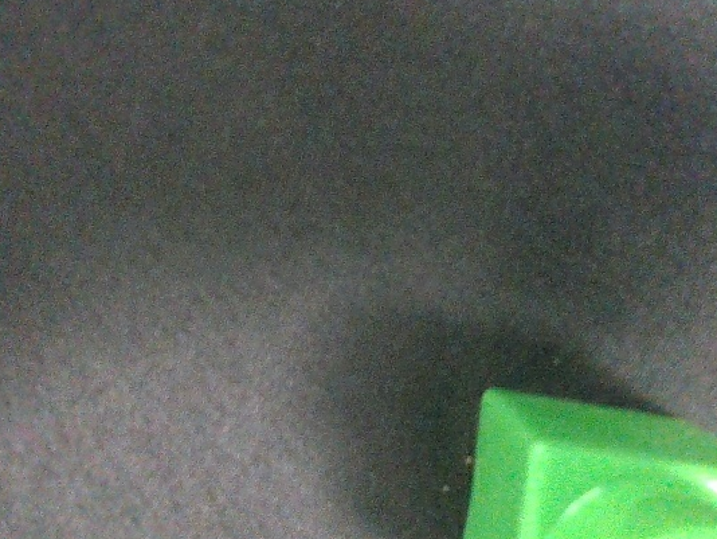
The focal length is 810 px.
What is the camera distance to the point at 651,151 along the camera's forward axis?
0.419 ft

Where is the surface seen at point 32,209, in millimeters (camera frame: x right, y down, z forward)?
(-52, -10, 130)

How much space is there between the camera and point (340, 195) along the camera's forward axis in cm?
12.9

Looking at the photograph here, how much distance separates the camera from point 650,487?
0.292ft

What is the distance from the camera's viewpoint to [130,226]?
130 millimetres

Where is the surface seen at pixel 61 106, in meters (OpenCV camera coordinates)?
(-0.047, -0.026, 0.130)

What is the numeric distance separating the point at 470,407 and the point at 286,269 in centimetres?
3.6

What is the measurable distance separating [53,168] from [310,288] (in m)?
0.04

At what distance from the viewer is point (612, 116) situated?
0.420 feet

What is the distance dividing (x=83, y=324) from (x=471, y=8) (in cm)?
7.9

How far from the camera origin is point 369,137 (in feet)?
0.42

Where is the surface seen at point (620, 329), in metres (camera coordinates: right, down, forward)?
(0.041, 0.009, 0.128)

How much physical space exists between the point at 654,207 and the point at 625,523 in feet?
0.20

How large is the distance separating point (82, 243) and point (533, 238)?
0.07 metres

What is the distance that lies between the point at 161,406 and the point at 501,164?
6.6cm

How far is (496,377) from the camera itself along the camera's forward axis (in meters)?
0.13

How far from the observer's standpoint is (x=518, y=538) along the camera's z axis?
0.305ft

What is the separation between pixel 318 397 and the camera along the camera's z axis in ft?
0.42
